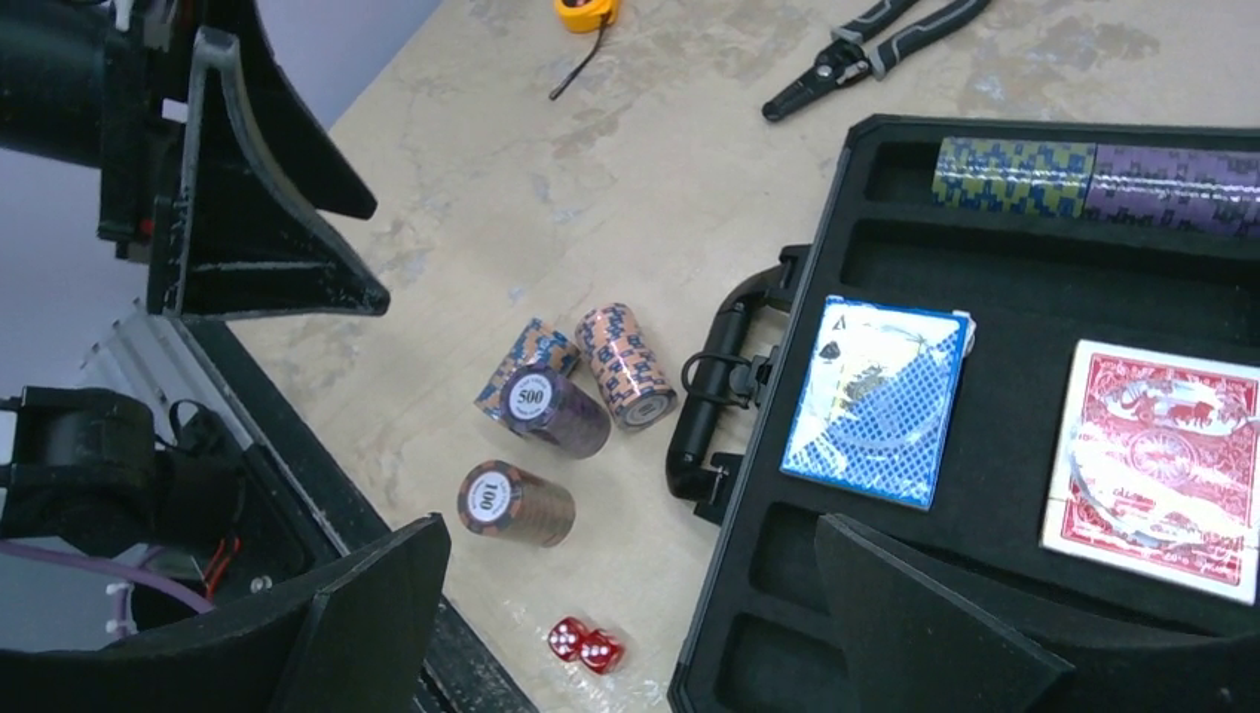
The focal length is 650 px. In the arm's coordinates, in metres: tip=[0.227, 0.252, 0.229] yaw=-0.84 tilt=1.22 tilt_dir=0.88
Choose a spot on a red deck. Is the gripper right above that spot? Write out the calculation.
Red deck: pixel (1152, 468)
Going straight down, the gripper lands at: (768, 599)
Gap right in the picture ~ 0.154 m
Gap up in the picture ~ 0.038 m
Picture right, in the arm's axes = (cos(yaw), sin(yaw)) = (cos(-0.84), sin(-0.84)) = (0.667, -0.745)
Picture up, in the arm's axes = (-sin(yaw), cos(yaw)) = (0.745, 0.667)
Move = gap right * picture right + gap up * picture up = 0.154 * (0.667, -0.745) + 0.038 * (0.745, 0.667) = (0.131, -0.089) m
Target = tip + move = (0.227, 0.252) + (0.131, -0.089) = (0.358, 0.163) m
Distance to move = sqrt(0.131**2 + (-0.089)**2) = 0.158 m
Lined up (within 0.02 m)? 0.158 >= 0.02, so no
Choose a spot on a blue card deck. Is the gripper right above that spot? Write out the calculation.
Blue card deck: pixel (877, 401)
Going straight down, the gripper lands at: (768, 599)
Gap right in the picture ~ 0.059 m
Gap up in the picture ~ 0.078 m
Picture right, in the arm's axes = (cos(yaw), sin(yaw)) = (cos(-0.84), sin(-0.84)) = (0.667, -0.745)
Picture up, in the arm's axes = (-sin(yaw), cos(yaw)) = (0.745, 0.667)
Move = gap right * picture right + gap up * picture up = 0.059 * (0.667, -0.745) + 0.078 * (0.745, 0.667) = (0.097, 0.008) m
Target = tip + move = (0.227, 0.252) + (0.097, 0.008) = (0.324, 0.260) m
Distance to move = sqrt(0.097**2 + 0.008**2) = 0.097 m
Lined up (within 0.02 m)? 0.097 >= 0.02, so no
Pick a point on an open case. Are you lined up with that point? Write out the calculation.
Open case: pixel (892, 223)
Going straight down, the gripper lands at: (768, 599)
Gap right in the picture ~ 0.083 m
Gap up in the picture ~ 0.181 m
Picture right, in the arm's axes = (cos(yaw), sin(yaw)) = (cos(-0.84), sin(-0.84)) = (0.667, -0.745)
Picture up, in the arm's axes = (-sin(yaw), cos(yaw)) = (0.745, 0.667)
Move = gap right * picture right + gap up * picture up = 0.083 * (0.667, -0.745) + 0.181 * (0.745, 0.667) = (0.190, 0.059) m
Target = tip + move = (0.227, 0.252) + (0.190, 0.059) = (0.417, 0.311) m
Distance to move = sqrt(0.190**2 + 0.059**2) = 0.199 m
Lined up (within 0.02 m)? 0.199 >= 0.02, so no
